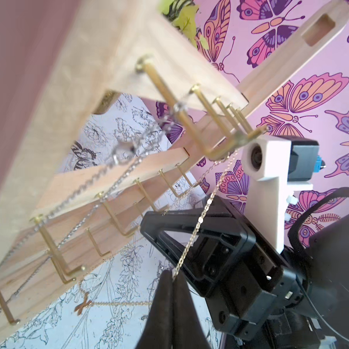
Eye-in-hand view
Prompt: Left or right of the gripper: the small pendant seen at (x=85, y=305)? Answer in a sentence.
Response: Relative to my fingers, the small pendant seen at (x=85, y=305) is on my left.

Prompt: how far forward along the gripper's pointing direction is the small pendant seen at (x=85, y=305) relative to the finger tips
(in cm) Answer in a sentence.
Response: The fingertips would draw even with the small pendant seen at (x=85, y=305) after a forward move of 8.4 cm.

